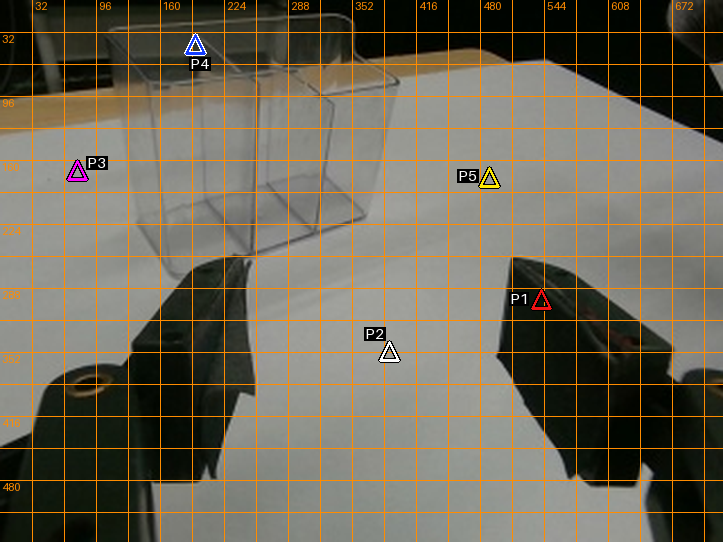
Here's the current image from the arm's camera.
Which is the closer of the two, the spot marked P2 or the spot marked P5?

The spot marked P2

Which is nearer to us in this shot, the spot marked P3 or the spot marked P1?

The spot marked P1

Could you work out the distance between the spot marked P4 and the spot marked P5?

23.2 cm

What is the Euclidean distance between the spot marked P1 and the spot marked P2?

14.8 cm

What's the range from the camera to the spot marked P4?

22.5 cm

